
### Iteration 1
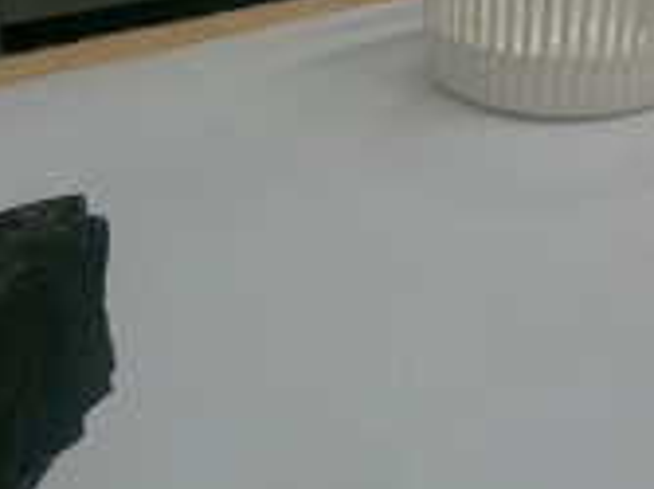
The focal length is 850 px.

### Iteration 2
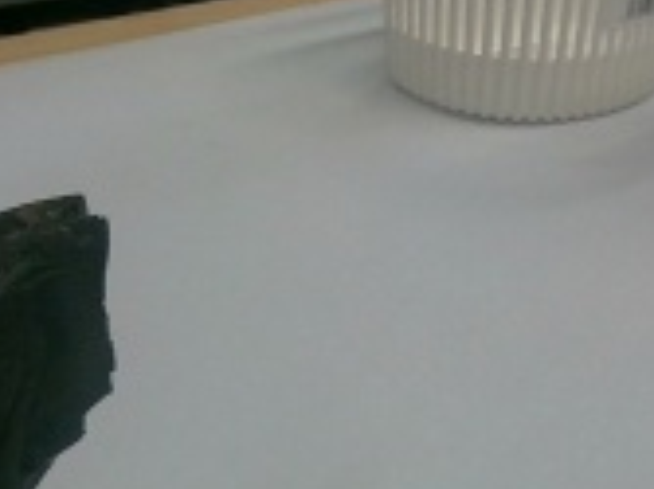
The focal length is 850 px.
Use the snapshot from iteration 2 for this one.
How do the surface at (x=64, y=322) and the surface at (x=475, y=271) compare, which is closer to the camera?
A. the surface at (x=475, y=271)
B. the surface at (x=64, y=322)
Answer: B. the surface at (x=64, y=322)
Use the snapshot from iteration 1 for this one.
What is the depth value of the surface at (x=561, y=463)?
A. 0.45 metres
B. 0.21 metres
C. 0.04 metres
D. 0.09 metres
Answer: B. 0.21 metres
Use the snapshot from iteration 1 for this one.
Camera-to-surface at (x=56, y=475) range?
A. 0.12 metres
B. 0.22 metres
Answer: B. 0.22 metres
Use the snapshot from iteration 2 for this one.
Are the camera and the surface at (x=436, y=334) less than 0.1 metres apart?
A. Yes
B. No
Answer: B. No
